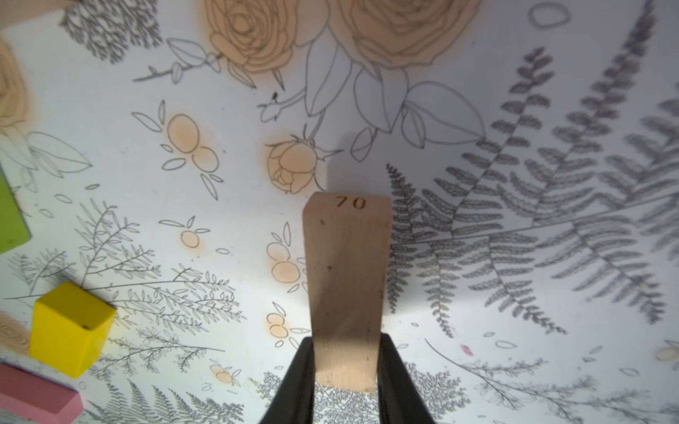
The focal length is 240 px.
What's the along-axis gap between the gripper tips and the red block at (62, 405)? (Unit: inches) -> 1.4 in
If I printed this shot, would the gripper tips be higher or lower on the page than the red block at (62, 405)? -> Higher
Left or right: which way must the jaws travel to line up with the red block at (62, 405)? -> Left
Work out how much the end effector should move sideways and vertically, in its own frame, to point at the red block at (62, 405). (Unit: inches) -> Left: 8.3 in, down: 4.3 in
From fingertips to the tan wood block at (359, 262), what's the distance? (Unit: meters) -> 0.043 m
